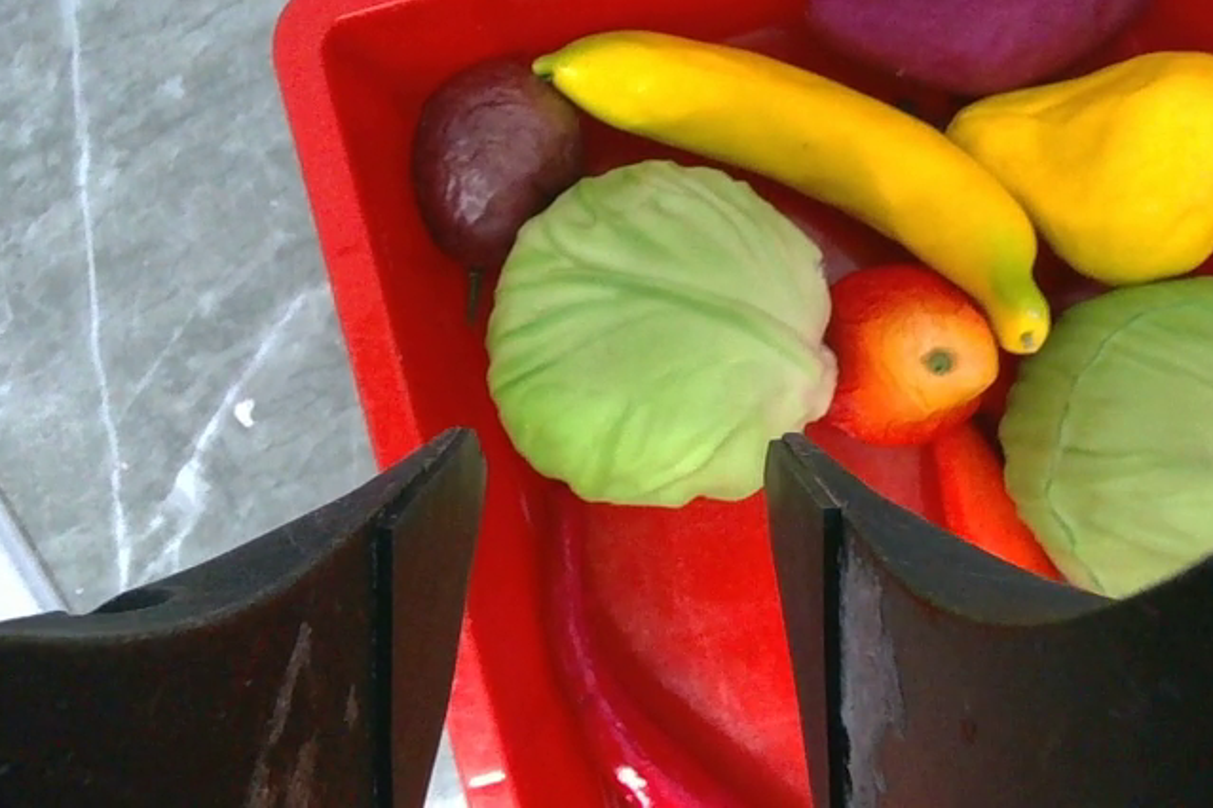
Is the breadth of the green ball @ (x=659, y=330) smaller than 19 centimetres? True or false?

True.

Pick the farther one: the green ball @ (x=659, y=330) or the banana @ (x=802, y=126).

The banana.

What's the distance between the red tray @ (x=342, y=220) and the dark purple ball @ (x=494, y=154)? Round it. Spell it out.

Five centimetres.

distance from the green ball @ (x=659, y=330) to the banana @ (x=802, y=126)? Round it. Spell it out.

Nine centimetres.

